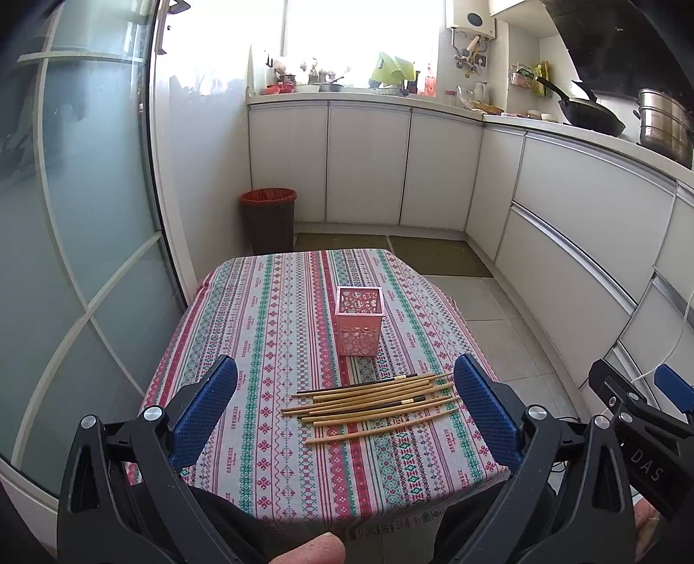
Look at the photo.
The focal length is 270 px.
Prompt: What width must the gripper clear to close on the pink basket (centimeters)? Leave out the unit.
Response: 6.9

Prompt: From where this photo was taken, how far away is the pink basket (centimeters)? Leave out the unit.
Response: 40.7

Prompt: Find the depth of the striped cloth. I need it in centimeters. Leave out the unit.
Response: 54.0

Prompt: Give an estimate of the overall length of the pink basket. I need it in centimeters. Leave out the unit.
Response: 11.8

